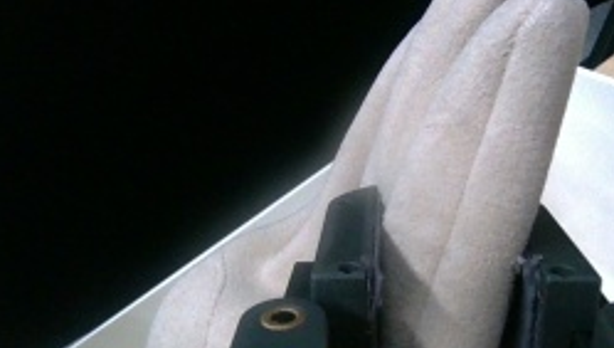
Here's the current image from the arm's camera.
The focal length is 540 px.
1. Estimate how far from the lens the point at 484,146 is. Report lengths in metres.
about 0.080 m
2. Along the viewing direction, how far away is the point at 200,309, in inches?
about 6.2 in
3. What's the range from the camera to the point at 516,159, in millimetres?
about 78 mm
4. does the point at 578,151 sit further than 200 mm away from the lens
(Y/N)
Y
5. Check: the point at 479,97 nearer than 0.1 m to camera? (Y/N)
Y
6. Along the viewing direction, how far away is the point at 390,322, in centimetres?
about 8.3 cm
